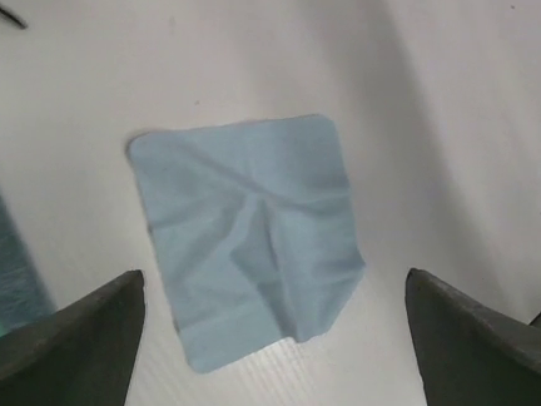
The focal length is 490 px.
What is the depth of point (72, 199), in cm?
24.2
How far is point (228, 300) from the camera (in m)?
0.28
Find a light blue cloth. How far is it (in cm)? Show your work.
Location: (247, 204)
Edge pixels: (228, 127), (285, 336)
Apparent span = sqrt((285 - 228)^2 + (336 - 127)^2) = 217 px
Physical span: about 12.8 cm
Distance = focal length * physical span / apparent span = 490 * 12.8 / 217 = 28.9 cm
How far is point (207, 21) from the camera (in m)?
0.28
